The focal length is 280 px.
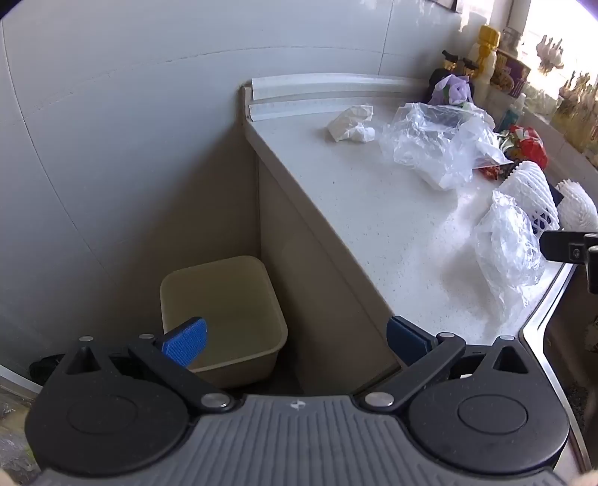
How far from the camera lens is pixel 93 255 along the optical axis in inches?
16.66

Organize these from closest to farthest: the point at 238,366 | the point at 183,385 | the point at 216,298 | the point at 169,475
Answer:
the point at 169,475, the point at 183,385, the point at 238,366, the point at 216,298

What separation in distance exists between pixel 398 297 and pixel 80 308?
65.3 centimetres

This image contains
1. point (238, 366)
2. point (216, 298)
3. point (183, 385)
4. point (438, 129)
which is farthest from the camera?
point (216, 298)

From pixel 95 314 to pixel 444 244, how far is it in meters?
0.710

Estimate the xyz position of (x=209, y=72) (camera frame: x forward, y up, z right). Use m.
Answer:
(0.304, 0.250, -0.117)

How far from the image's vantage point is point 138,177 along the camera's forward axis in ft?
1.217

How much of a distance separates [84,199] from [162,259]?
0.213 m

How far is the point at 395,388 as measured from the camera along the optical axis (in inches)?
2.49

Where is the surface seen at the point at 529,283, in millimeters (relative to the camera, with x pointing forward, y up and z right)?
(184, -25, 213)

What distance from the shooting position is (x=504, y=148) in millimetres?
325

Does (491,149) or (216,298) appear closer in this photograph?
(491,149)

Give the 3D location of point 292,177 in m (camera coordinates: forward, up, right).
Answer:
(0.300, 0.087, -0.003)

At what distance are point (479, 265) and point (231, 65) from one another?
1.279ft

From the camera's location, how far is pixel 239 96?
354mm

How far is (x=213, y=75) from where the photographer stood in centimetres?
31.0

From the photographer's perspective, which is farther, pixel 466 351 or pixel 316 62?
pixel 316 62

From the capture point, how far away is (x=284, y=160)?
0.319 m

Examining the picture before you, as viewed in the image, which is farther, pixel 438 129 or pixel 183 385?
pixel 438 129

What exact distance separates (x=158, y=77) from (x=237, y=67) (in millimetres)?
111

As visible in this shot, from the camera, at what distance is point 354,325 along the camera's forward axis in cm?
30.7

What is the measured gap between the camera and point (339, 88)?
0.392 meters

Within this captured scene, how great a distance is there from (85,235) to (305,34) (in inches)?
19.18
